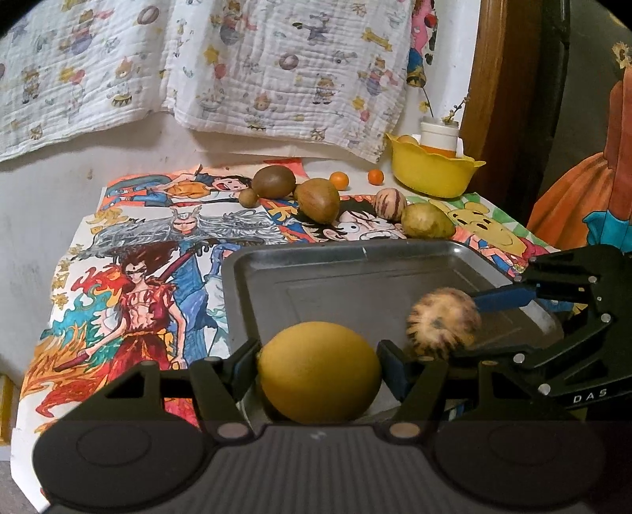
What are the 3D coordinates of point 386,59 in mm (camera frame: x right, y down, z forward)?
(138, -441, 473)

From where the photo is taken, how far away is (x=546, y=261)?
0.18m

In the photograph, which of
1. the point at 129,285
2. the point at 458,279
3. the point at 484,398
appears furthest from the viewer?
the point at 458,279

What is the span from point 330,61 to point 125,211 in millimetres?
445

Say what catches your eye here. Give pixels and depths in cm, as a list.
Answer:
- steel tray [336,247]: 30.7 cm
- yellow-green fruit [424,221]: 35.6 cm
- yellow bowl [431,169]: 52.0 cm
- smooth yellow fruit [316,371]: 12.5 cm
- striped fruit [442,322]: 18.3 cm

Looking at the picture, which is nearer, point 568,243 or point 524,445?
point 524,445

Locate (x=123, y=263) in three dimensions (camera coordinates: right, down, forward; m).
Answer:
(-0.184, -0.010, 0.230)

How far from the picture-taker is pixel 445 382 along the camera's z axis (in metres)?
0.09

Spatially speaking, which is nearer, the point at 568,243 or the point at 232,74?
the point at 232,74

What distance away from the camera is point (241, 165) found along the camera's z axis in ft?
1.72

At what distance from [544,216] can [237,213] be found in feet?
2.64

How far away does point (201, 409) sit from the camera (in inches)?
2.65

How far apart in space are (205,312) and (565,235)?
86.3 cm

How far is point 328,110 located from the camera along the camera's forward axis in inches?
20.03

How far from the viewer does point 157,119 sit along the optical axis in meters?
0.40

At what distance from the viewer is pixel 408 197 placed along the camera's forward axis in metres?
0.55

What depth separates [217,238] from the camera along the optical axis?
0.31 m

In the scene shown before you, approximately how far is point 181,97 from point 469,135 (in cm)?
63.7
